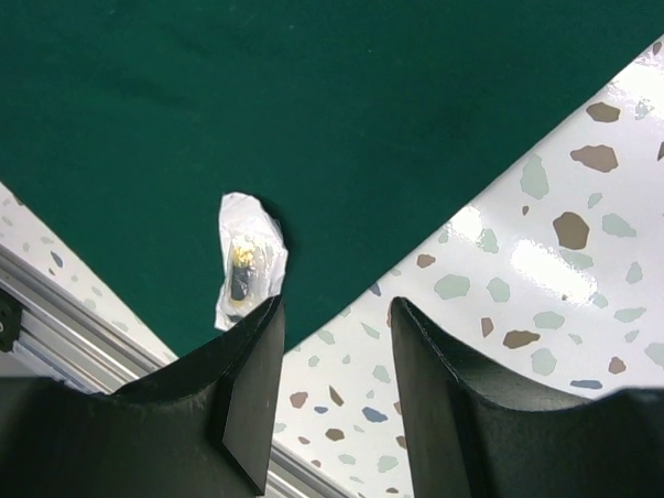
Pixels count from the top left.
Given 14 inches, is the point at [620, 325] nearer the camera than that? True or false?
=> true
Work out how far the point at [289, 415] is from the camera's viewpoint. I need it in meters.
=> 0.343 meters
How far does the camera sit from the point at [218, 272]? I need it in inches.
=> 12.2 inches
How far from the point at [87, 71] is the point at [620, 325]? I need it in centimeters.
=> 35.4 centimeters
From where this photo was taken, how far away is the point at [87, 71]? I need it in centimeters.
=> 28.2 centimeters
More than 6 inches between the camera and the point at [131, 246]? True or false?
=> true
